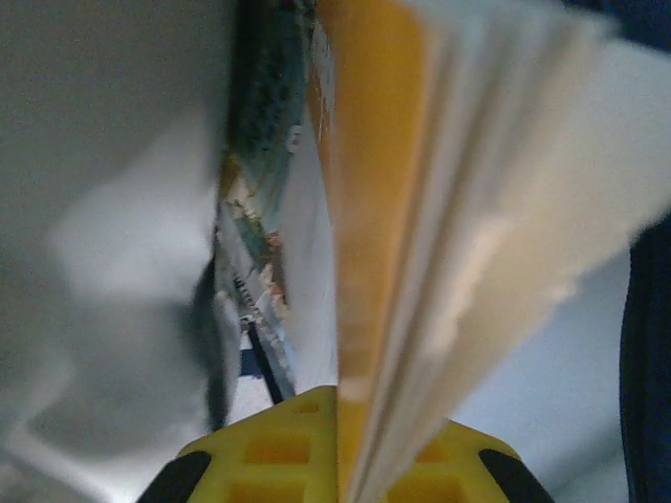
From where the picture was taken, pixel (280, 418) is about 7.4 cm away.
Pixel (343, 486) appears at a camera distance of 6.1 cm.
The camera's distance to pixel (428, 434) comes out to 6.8 cm.
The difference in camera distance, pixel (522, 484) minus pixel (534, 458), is -12.6 cm.
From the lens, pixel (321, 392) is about 8.6 cm away.
